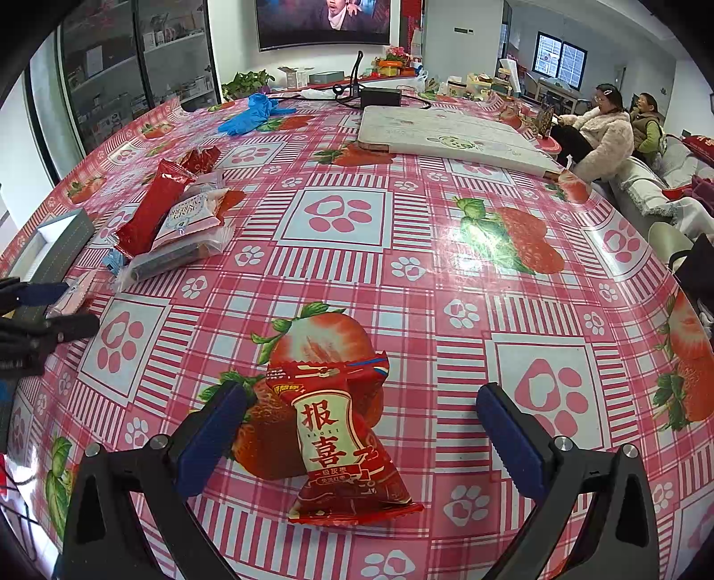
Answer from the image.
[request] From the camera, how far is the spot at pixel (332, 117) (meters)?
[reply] Around 0.334 metres.
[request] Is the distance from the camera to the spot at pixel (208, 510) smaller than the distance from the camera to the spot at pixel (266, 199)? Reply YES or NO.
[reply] YES
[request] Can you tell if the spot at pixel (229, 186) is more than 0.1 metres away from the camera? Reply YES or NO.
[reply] YES
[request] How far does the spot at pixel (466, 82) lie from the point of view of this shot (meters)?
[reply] That's 0.969 metres.
